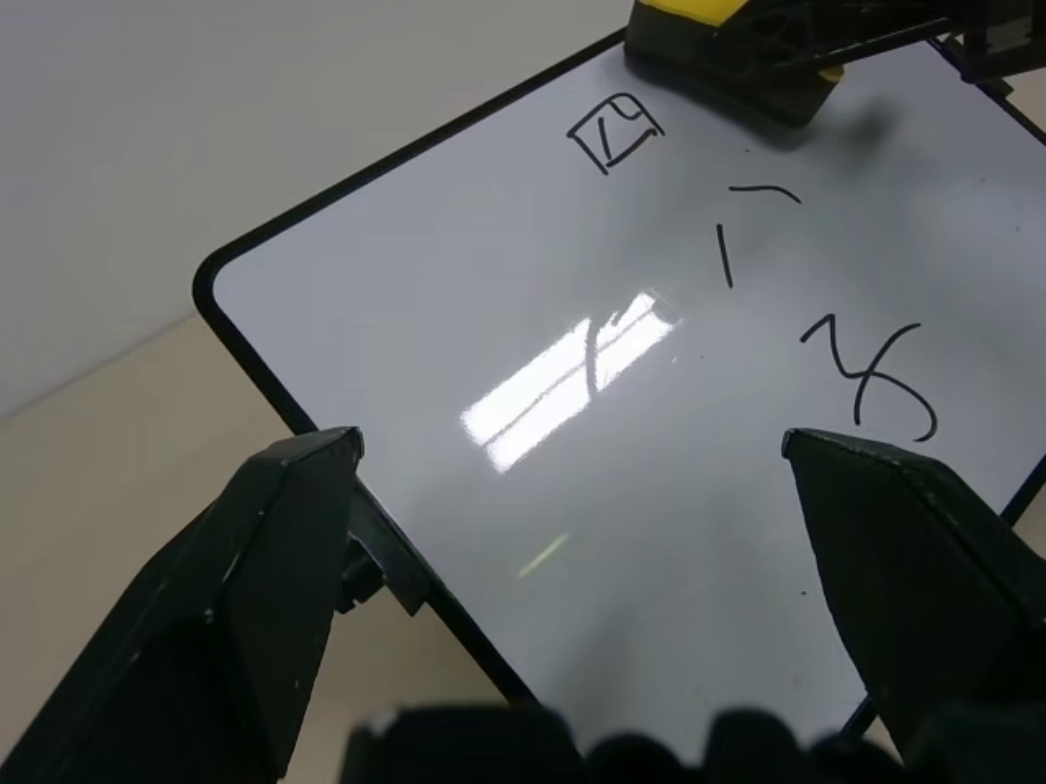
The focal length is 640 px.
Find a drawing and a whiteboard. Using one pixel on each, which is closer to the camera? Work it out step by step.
Drawing: pixel (612, 131), depth ≈ 20.8 cm
Whiteboard: pixel (572, 384), depth ≈ 17.5 cm
Depths: 17.5 < 20.8
Answer: whiteboard
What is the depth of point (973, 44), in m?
0.166
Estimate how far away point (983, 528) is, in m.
0.067
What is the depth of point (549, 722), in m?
0.050
